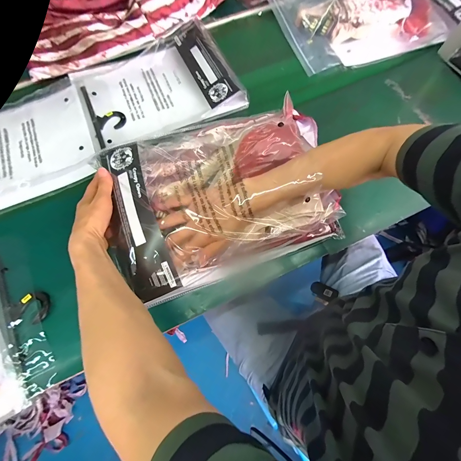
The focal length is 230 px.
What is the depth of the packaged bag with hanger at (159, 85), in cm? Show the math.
Edges: (88, 129), (229, 66)
True size ≈ 38.5 cm
Size in the image = sqrt((229 - 88)^2 + (129 - 66)^2) = 154 px
Distance from the camera = focal length * true size / size in the image = 230 * 38.5 / 154 = 57.5 cm
